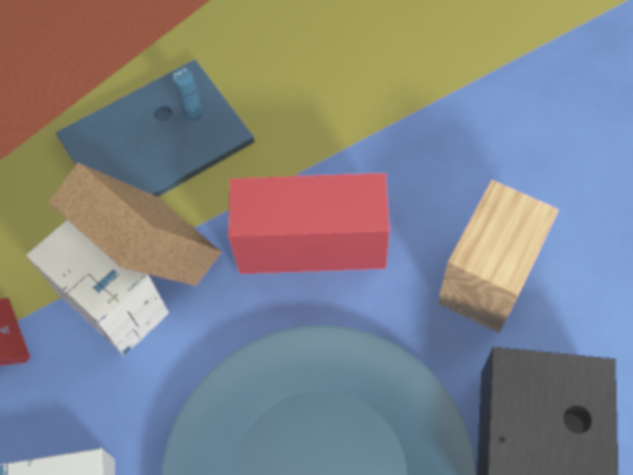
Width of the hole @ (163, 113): 1.4 centimetres
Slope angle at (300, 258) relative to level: 90°
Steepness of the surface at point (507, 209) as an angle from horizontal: 0°
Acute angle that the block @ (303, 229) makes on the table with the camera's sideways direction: 1°
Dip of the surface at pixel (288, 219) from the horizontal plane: 0°
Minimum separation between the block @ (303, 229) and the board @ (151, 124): 5.3 centimetres
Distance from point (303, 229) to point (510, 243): 13.7 centimetres
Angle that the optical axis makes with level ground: 63°
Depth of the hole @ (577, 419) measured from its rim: 2.1 centimetres
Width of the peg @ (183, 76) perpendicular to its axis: 1.4 centimetres
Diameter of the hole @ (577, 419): 1.8 centimetres
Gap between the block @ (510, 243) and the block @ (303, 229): 4.5 centimetres
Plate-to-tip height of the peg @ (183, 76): 4.6 centimetres
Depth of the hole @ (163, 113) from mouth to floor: 0.7 centimetres
